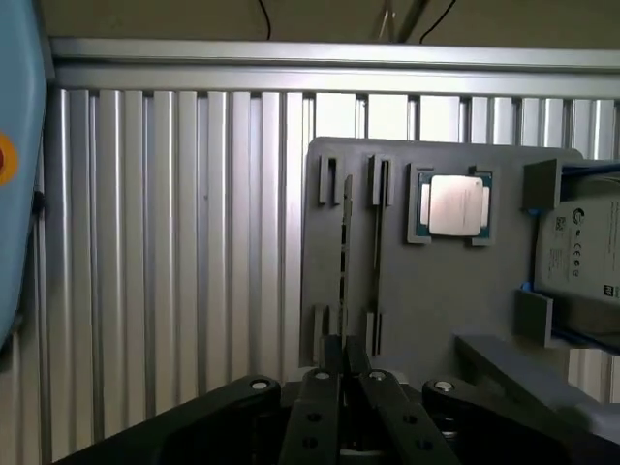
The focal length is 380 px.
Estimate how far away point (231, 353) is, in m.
0.291
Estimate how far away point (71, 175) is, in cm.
28.4
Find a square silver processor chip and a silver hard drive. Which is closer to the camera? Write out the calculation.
Square silver processor chip: at (455, 205), depth: about 27.0 cm
Silver hard drive: at (581, 252), depth: about 23.5 cm
Depths: 23.5 < 27.0
Closer to the camera: silver hard drive
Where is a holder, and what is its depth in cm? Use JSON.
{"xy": [436, 301], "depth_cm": 28.5}
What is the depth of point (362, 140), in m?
0.281
